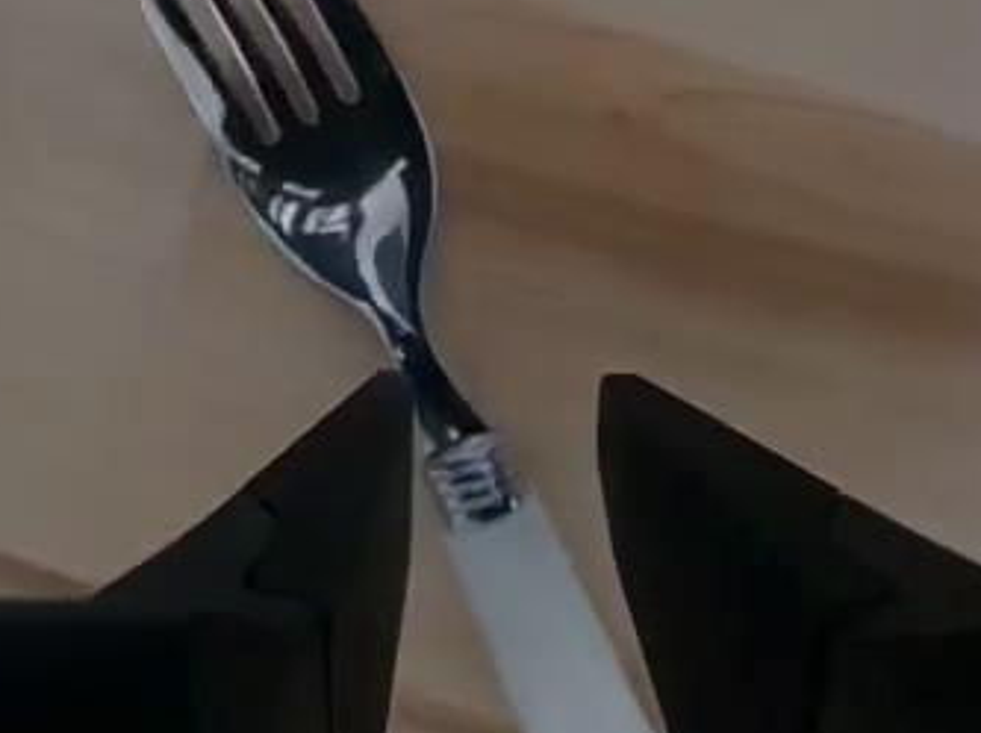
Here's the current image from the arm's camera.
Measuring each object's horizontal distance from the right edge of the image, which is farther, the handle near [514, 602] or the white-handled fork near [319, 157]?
the white-handled fork
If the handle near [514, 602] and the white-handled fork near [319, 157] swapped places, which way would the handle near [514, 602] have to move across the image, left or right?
left
